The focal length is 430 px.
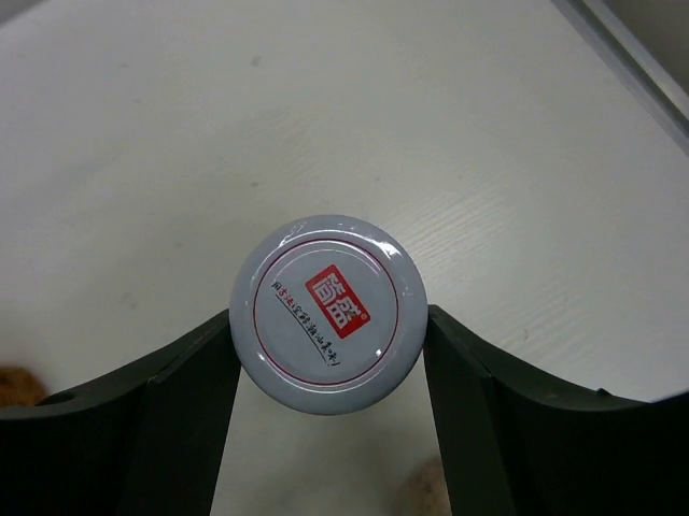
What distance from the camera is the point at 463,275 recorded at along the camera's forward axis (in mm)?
243

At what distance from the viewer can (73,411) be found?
6.2 centimetres

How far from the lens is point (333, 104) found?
0.892 feet

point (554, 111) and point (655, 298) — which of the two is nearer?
point (655, 298)

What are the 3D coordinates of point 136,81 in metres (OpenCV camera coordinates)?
(-0.145, -0.124, 0.289)

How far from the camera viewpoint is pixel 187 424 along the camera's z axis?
0.314 feet

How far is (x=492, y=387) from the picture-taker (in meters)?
0.08

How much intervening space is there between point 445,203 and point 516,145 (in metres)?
0.06

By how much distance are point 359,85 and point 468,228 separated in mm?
117

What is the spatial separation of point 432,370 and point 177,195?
20.7cm

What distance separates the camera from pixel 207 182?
0.27 m

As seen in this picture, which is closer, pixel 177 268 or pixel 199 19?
pixel 177 268

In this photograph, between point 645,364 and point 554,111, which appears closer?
point 645,364

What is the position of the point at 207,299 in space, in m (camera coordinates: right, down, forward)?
(-0.083, 0.023, 0.253)

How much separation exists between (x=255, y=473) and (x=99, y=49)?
0.991 ft

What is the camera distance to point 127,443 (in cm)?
7.0

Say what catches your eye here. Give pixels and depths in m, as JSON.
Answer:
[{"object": "pink-capped jar", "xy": [324, 270], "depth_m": 0.128}]

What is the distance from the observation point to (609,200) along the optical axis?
24.4cm
